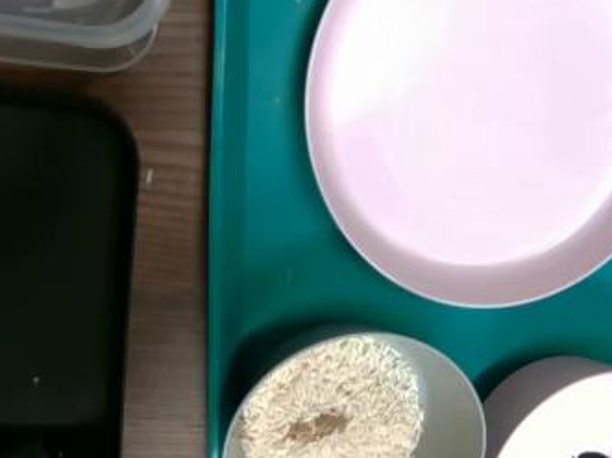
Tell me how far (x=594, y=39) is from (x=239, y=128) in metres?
0.17

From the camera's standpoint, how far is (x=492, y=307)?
0.31m

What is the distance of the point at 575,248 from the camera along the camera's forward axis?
29.8 cm

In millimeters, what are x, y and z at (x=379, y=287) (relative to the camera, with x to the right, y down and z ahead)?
(37, 29, 296)

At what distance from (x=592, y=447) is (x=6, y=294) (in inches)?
12.66

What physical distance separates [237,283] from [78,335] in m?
0.08

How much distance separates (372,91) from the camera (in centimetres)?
27.0

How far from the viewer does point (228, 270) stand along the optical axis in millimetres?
276

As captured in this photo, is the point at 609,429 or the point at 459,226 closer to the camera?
the point at 459,226

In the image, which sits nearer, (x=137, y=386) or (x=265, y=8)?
(x=265, y=8)

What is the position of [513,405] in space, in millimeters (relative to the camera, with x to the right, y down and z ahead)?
(101, 86, 287)

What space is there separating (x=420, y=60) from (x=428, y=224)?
7.5cm

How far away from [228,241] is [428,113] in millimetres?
108

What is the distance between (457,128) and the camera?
11.11 inches

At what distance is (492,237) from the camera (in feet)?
0.97

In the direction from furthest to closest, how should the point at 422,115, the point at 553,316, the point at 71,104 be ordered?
1. the point at 553,316
2. the point at 422,115
3. the point at 71,104

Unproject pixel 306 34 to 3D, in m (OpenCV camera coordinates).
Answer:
(0.000, -0.084, 0.266)

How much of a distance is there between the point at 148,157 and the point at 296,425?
0.14m

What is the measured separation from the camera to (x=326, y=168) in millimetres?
266

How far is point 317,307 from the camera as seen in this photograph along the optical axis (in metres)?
0.29

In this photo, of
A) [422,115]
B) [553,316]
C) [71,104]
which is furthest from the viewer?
[553,316]

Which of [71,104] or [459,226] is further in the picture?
[459,226]

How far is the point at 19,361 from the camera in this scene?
0.886 ft
